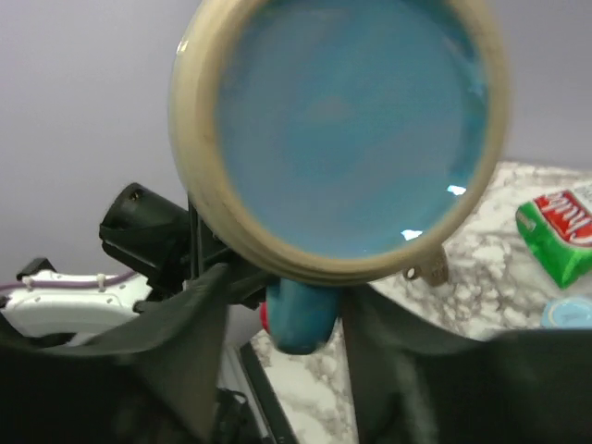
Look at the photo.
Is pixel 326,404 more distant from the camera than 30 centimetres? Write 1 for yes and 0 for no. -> 1
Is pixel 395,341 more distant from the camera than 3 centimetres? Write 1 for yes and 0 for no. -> 1
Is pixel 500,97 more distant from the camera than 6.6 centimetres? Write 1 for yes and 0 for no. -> 1
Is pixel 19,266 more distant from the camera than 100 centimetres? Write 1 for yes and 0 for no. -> 0
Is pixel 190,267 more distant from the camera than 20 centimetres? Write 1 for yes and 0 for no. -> 1
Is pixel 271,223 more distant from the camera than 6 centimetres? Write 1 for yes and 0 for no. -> 1
